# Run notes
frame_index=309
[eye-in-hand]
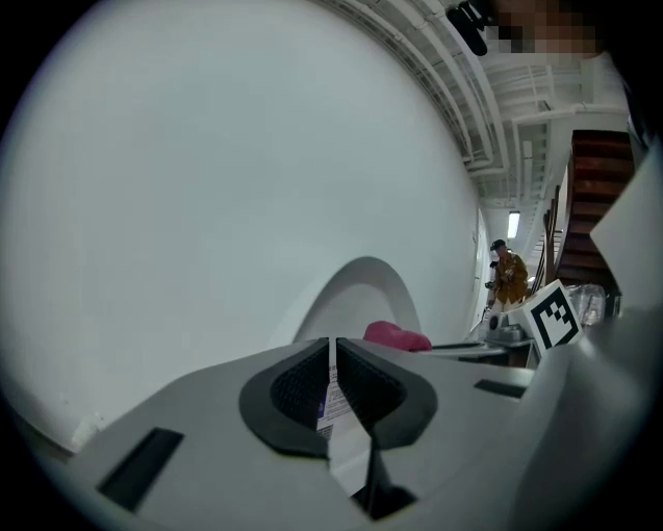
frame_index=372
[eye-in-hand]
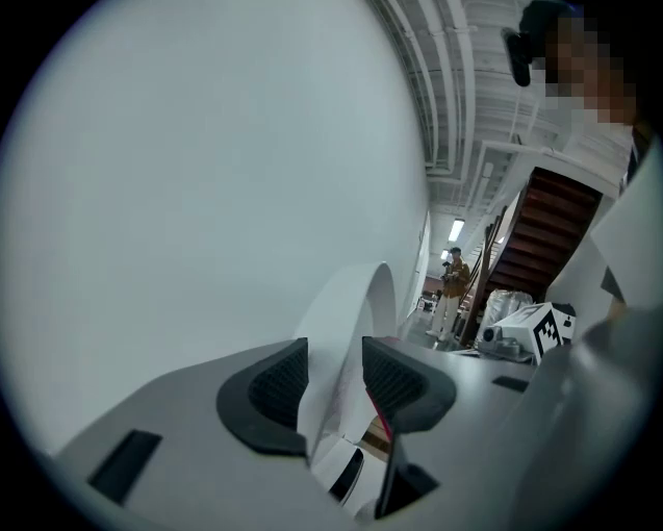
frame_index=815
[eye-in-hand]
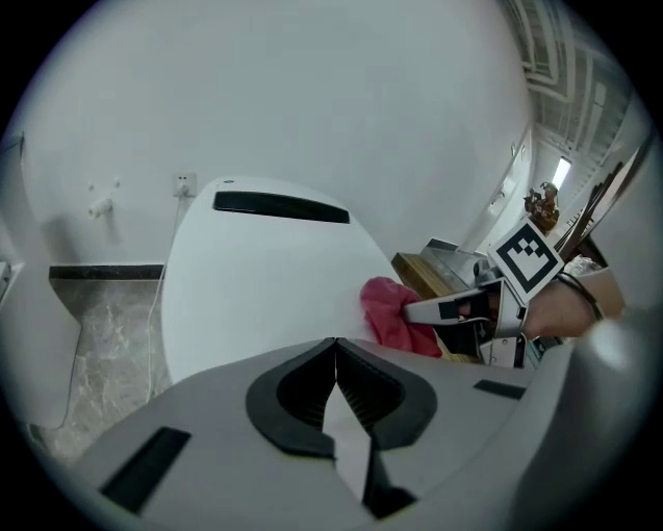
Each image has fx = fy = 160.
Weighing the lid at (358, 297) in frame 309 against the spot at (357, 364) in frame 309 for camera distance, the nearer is the spot at (357, 364) in frame 309.
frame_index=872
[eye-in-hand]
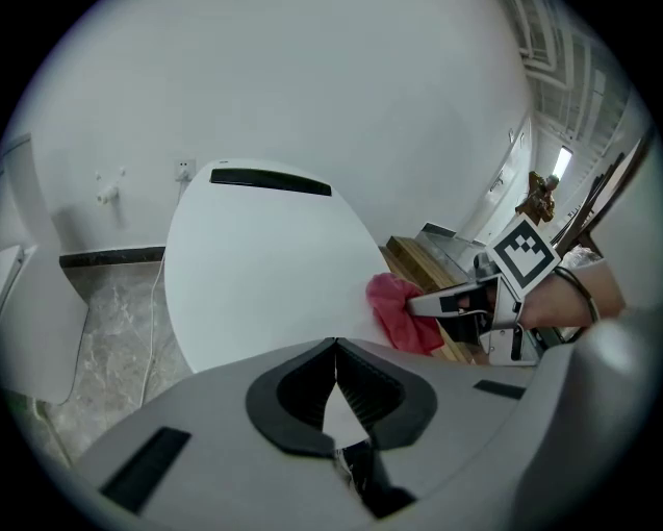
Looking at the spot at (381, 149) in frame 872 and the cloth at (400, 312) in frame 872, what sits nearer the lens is the cloth at (400, 312) in frame 872.
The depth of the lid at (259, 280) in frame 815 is 18.6cm.
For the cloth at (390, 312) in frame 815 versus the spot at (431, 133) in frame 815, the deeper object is the spot at (431, 133) in frame 815.
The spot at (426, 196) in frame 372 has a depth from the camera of 188.3cm.
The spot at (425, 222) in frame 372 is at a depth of 214.7cm.
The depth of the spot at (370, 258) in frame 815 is 31.9cm.
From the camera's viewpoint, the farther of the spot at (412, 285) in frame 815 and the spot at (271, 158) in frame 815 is the spot at (412, 285) in frame 815.
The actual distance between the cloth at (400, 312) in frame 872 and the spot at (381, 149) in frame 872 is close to 78.6cm.
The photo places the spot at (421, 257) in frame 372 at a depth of 246.9cm.
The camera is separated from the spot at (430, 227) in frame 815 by 112.1cm.
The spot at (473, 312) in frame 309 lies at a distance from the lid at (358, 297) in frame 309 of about 278.9cm.
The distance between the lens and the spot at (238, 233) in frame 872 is 21.5cm.
